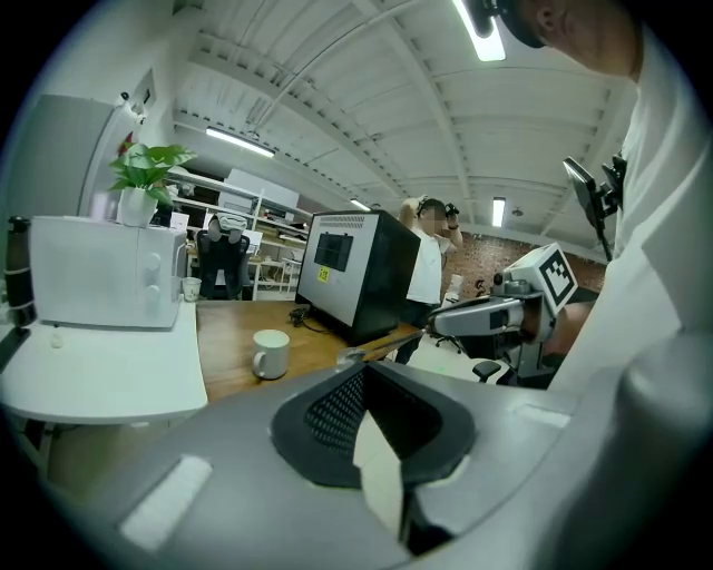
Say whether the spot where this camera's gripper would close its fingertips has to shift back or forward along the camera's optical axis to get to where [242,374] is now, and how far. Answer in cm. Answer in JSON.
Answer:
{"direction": "forward", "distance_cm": 20.6}

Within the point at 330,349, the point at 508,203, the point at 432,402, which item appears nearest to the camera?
the point at 432,402

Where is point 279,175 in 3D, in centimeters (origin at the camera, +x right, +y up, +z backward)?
(-195.4, 262.1, -341.4)

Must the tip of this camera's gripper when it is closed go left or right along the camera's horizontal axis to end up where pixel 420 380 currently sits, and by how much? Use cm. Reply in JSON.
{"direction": "right", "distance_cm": 2.5}

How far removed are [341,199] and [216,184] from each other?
322.5 centimetres

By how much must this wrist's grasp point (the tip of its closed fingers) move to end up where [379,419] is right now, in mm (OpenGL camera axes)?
(5, -36, 17)

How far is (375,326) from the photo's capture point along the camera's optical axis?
2.191ft

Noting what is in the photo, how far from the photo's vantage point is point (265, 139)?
7.849 ft

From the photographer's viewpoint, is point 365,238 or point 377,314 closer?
point 365,238

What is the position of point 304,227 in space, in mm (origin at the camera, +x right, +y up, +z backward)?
(-1324, 1342, -3792)

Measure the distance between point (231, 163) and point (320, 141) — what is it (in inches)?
88.19

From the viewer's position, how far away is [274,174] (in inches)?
131.92

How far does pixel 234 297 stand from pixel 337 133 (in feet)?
8.914

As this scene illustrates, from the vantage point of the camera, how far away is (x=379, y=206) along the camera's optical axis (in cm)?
451.5

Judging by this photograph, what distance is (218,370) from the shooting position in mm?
296

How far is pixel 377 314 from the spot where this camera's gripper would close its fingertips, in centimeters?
54.3

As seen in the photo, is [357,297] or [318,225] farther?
[318,225]

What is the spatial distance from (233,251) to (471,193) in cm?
400.2

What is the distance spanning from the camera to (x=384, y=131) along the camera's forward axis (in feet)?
6.366

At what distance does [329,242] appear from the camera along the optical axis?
0.680 meters

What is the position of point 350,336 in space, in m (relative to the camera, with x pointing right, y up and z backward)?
(-0.035, -0.190, -0.584)

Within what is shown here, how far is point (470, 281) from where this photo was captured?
361.9 centimetres

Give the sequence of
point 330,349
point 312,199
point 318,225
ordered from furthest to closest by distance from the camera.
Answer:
1. point 312,199
2. point 318,225
3. point 330,349

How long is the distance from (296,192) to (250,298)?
3293mm

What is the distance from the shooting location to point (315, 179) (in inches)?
142.60

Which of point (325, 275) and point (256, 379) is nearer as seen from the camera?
point (256, 379)

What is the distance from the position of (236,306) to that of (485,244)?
473.2cm
